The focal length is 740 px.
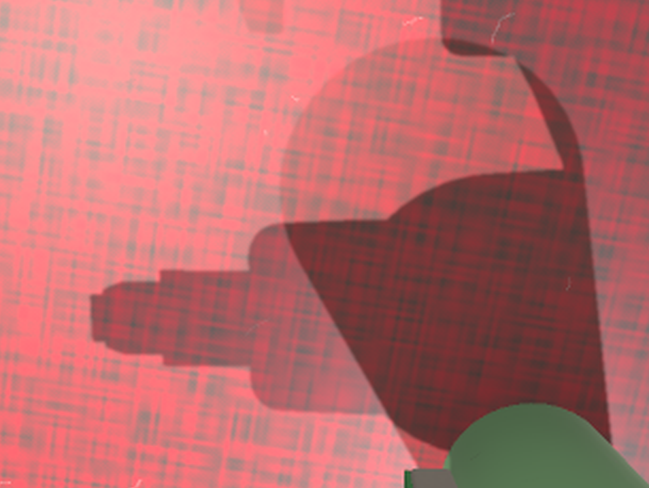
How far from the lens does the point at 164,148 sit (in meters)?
0.18

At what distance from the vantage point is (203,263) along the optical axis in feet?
0.63

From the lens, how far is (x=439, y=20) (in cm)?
17.4

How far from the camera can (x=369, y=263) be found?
193 mm

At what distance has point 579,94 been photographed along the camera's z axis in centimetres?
18.0

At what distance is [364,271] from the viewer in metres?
0.19

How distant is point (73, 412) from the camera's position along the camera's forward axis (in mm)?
205
